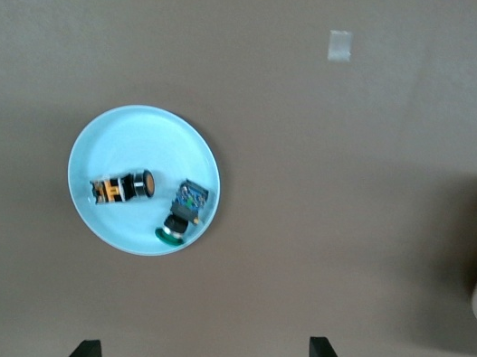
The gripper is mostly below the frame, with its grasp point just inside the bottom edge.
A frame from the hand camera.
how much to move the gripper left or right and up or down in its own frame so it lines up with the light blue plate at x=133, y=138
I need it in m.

Left by 0.107 m, up by 0.129 m.

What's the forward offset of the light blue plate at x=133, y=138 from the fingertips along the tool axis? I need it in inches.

About 10.7 in.

